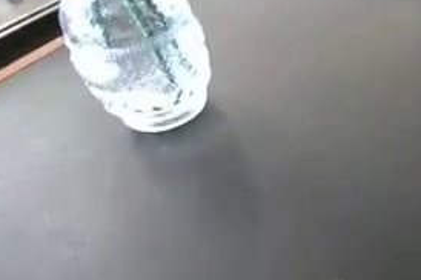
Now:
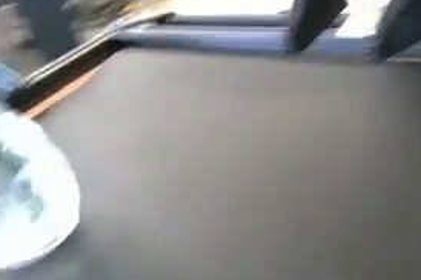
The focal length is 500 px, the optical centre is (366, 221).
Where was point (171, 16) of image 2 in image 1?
out of view
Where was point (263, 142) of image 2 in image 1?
[397, 39]
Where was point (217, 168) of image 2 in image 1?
[347, 61]
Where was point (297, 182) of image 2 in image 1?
out of view
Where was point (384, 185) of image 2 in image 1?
out of view
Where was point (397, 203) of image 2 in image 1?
out of view
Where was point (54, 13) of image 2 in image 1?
out of view
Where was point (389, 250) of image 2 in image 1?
out of view
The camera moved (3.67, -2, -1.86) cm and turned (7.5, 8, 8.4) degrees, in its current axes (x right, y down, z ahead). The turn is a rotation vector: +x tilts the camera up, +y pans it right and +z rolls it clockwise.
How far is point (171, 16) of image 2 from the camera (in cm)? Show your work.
In image 1: out of view, so can't triangulate
Depth ≈ 61.2 cm
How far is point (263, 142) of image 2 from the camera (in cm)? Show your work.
In image 1: (397, 39)
Lens distortion: small
With the camera's turn undone = (397, 39) rotated by (-7.5, -8, -8.4) degrees = (306, 112)
Parallax in x = 306 − 263 = 43 px
Pixels from centre = 306 − 366 = -60 px
Depth = (focal length × move right − pixels from centre × move ahead) / parallax = (500 × 3.67 − (-60) × (-1.86)) / 43 = (1835 − 111.6) / 43 = 1723.4 / 43 = 40.1 cm
